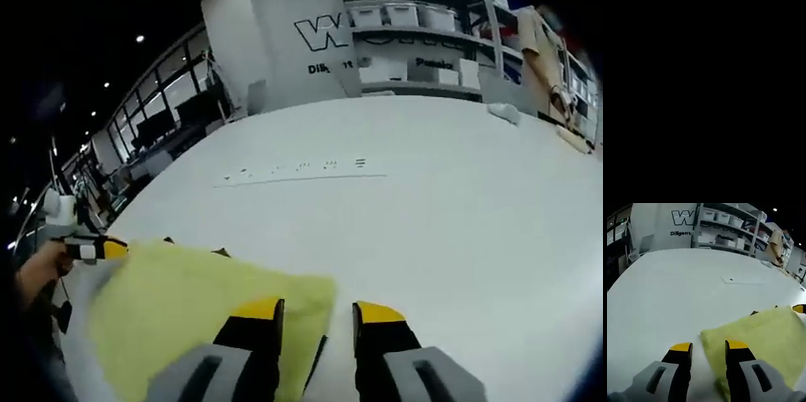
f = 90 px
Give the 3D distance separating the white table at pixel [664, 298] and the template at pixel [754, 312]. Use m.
0.214 meters
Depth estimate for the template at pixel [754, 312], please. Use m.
0.183 meters
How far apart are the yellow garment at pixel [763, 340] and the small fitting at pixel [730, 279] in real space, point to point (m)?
0.225 meters
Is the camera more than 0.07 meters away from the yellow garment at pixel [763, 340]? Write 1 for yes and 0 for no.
1
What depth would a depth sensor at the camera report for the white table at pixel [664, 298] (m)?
0.189 meters
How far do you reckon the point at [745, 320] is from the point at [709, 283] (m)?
0.146 meters
